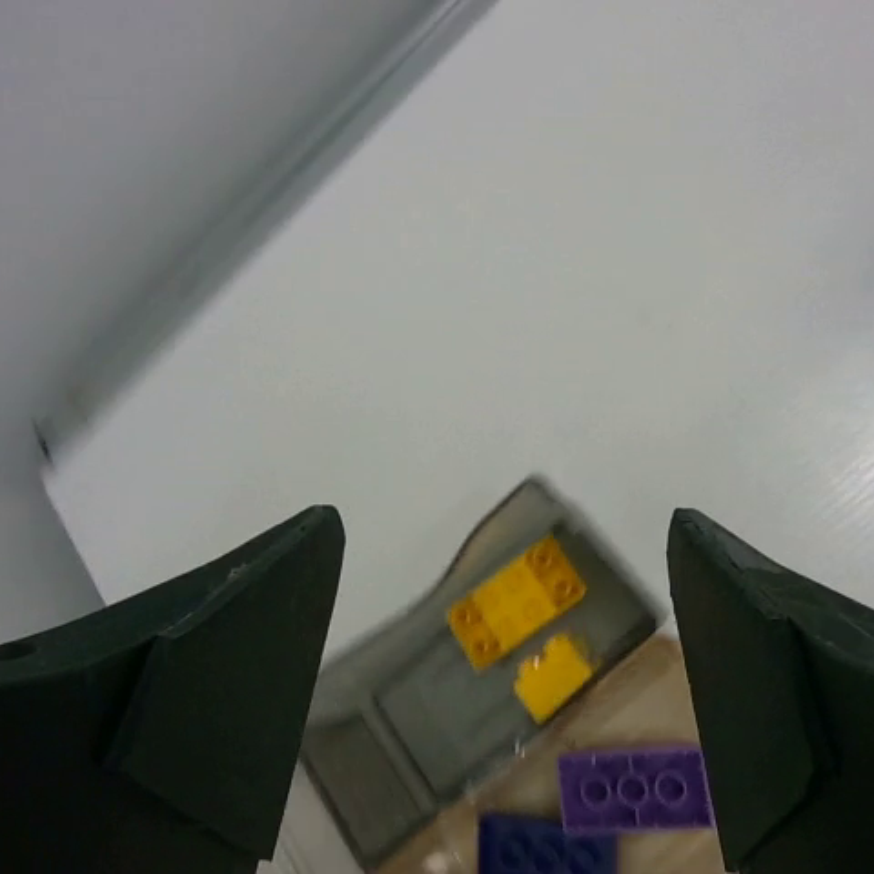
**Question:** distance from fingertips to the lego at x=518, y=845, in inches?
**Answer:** The lego at x=518, y=845 is 9.0 in away.

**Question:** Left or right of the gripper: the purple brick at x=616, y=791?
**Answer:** Going by the photo, right.

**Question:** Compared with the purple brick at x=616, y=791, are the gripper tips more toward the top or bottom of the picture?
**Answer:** The gripper tips are nearer the top of the picture than the purple brick at x=616, y=791.

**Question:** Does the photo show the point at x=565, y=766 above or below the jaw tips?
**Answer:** In the photo, the point at x=565, y=766 is below the jaw tips.

